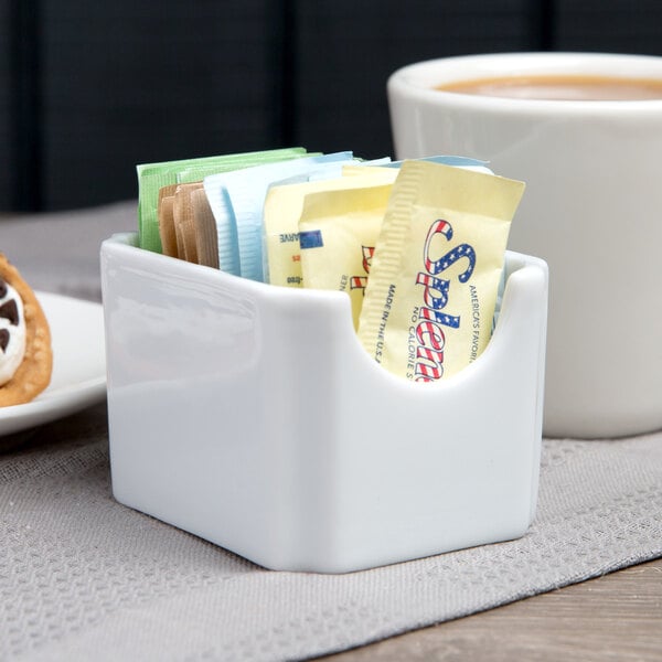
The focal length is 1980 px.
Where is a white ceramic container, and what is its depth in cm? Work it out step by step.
Pixel: (313, 420)
Edges: (108, 374), (535, 467)
Apparent size = sqrt((535 - 108)**2 + (467 - 374)**2) = 437 px
Actual size ~ 10.7 cm
Distance = focal length * actual size / apparent size = 1980 * 10.7 / 437 = 48.5 cm
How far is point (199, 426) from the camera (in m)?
0.496
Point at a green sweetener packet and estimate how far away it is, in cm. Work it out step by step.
Pixel: (189, 175)
Edges: (138, 206), (301, 147)
Apparent size = sqrt((301 - 138)**2 + (206 - 147)**2) = 173 px
Actual size ~ 4.5 cm
Distance = focal length * actual size / apparent size = 1980 * 4.5 / 173 = 51.5 cm
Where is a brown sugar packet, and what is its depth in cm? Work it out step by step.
Pixel: (204, 230)
Edges: (198, 189), (211, 266)
Apparent size = sqrt((211 - 198)**2 + (266 - 189)**2) = 78 px
Actual size ~ 1.9 cm
Distance = focal length * actual size / apparent size = 1980 * 1.9 / 78 = 48.2 cm
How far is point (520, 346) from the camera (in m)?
0.495
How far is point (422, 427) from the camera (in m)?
0.484
